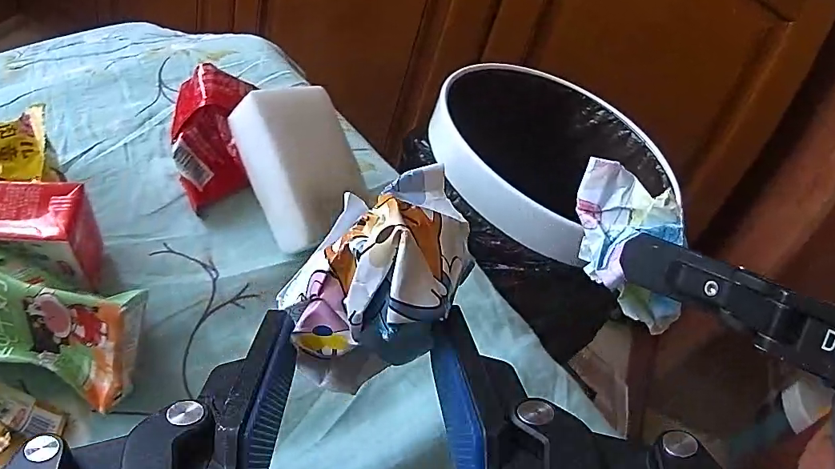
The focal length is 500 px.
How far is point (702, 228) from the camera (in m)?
0.658
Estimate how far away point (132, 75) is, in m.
0.341
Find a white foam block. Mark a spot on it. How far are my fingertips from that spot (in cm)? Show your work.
Where the fingertips would meet: at (356, 325), depth ≈ 13.1 cm
White foam block: at (291, 142), depth ≈ 23.4 cm
Forward = object depth - fingertip depth = 23.4 - 13.1 = 10.3 cm
Right of the fingertips ≈ -3.2 cm
Down from the fingertips ≈ -6.1 cm
Total distance = √(forward² + right² + down²) = √(10.3² + (-3.2)² + (-6.1)²) = 12.4 cm
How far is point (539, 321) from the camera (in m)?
0.302
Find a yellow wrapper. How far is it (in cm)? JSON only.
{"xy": [14, 149], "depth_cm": 21.1}
